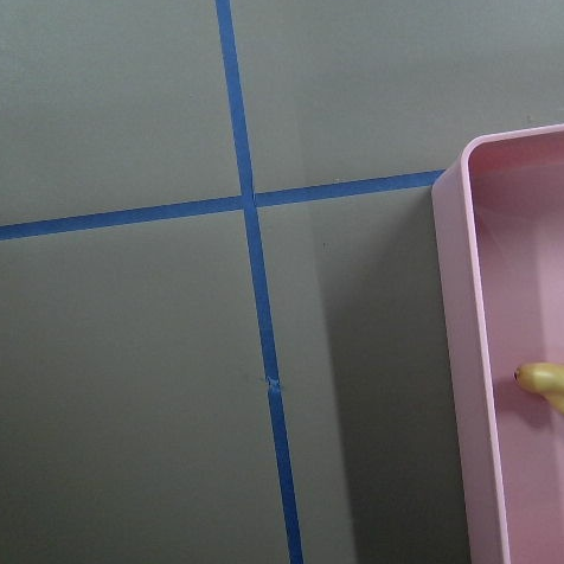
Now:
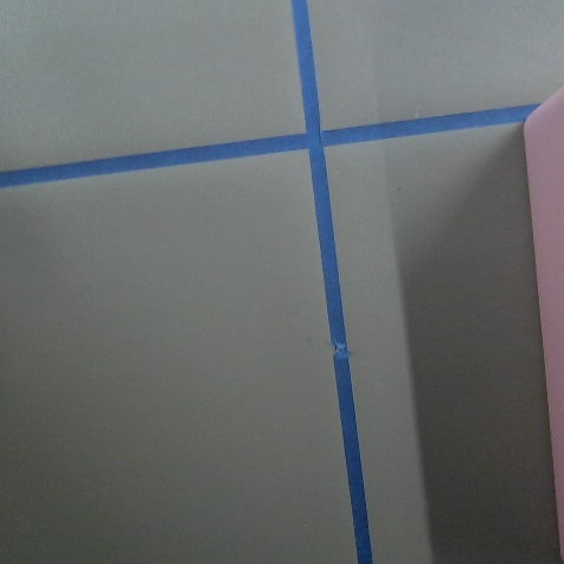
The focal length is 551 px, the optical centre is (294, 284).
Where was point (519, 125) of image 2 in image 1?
[428, 188]
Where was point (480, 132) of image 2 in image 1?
[394, 194]
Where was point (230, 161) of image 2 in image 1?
[174, 220]
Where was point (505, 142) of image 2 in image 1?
[416, 203]
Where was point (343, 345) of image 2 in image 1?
[276, 381]
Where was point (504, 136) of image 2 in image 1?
[415, 198]
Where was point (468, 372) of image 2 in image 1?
[387, 405]
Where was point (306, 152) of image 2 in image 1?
[241, 212]
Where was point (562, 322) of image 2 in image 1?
[459, 364]
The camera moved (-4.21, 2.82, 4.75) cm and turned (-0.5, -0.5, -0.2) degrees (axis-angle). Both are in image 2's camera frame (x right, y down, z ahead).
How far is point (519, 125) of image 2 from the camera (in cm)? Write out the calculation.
In image 1: (428, 188)
Lens distortion: small
With the camera's turn undone = (428, 188) rotated by (0.5, 0.5, 0.2) degrees = (434, 183)
Disparity in x = 434 - 519 = -85 px
Pixels from centre = 434 - 294 = 140 px
Depth = (focal length * move right - pixels from centre * move ahead) / disparity = (551 * (-4.21) - 140 * 4.75) / (-85) = (-2319.71 - 665) / (-85) = -2984.71 / (-85) = 35.1 cm
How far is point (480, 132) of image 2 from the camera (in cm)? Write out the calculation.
In image 1: (394, 194)
Lens distortion: small
With the camera's turn undone = (394, 194) rotated by (0.5, 0.5, 0.2) degrees = (399, 189)
Disparity in x = 399 - 480 = -81 px
Pixels from centre = 399 - 294 = 105 px
Depth = (focal length * move right - pixels from centre * move ahead) / disparity = (551 * (-4.21) - 105 * 4.75) / (-81) = (-2319.71 - 498.75) / (-81) = -2818.46 / (-81) = 34.8 cm
